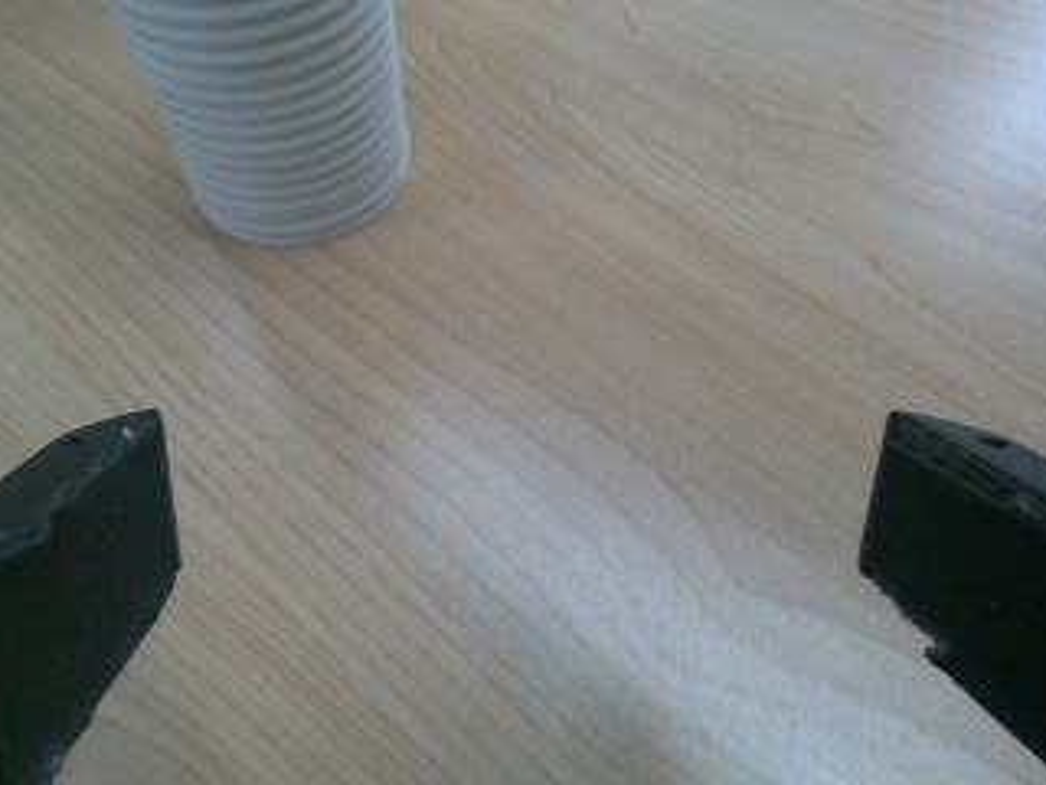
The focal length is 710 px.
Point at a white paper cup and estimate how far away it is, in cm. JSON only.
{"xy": [269, 73], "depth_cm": 17.1}
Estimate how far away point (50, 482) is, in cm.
7.1
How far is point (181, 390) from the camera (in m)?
0.198
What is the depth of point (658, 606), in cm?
16.3
